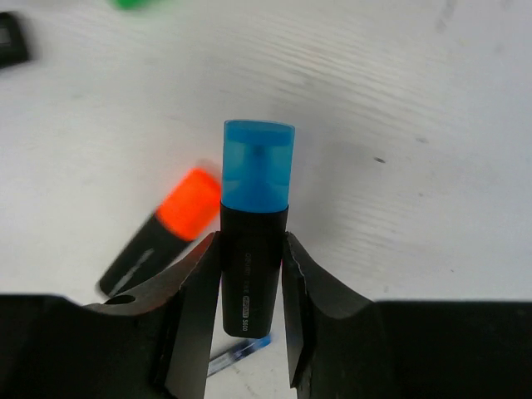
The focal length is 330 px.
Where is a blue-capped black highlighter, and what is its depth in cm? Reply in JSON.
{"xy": [258, 145], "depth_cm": 11.9}
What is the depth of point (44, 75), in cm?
18.9
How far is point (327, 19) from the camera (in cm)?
15.8
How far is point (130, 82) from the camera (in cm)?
18.2
